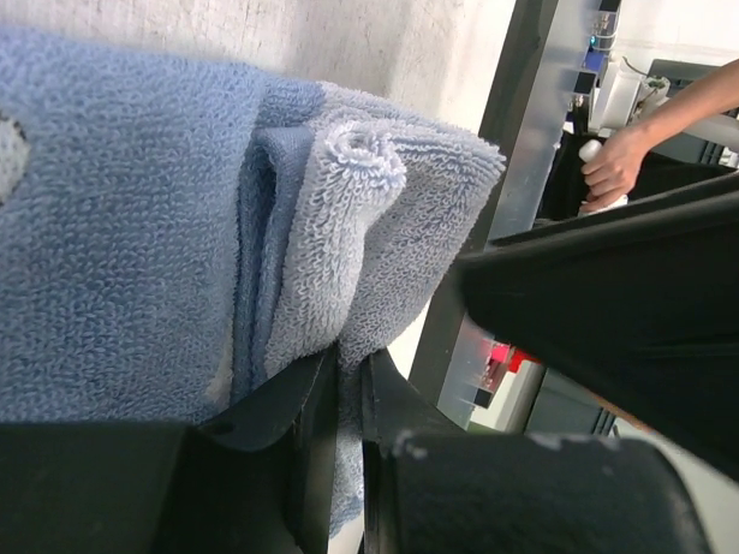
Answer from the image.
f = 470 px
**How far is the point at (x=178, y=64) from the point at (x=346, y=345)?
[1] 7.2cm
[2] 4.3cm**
1

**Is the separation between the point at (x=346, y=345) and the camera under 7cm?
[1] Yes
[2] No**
2

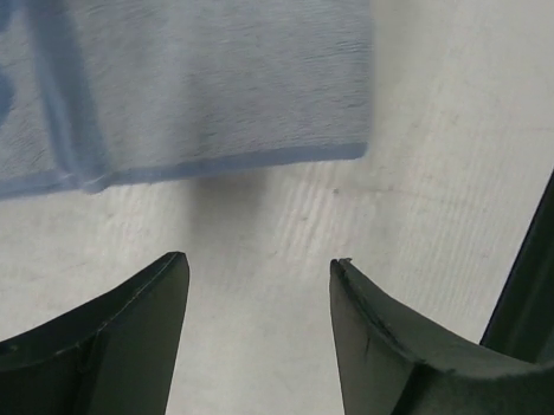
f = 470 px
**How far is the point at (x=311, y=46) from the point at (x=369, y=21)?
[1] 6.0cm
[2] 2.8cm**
2

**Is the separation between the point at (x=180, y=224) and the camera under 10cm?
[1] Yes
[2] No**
2

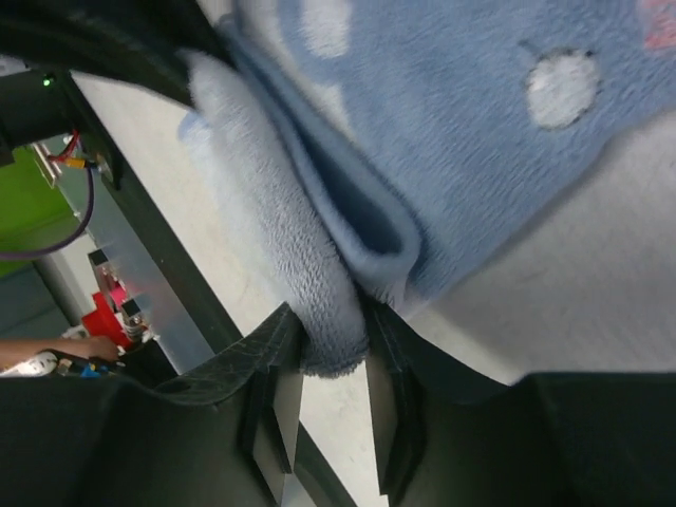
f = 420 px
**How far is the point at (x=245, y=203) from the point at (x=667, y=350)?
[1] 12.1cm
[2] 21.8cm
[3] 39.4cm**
1

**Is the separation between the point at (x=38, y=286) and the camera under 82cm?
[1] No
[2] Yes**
1

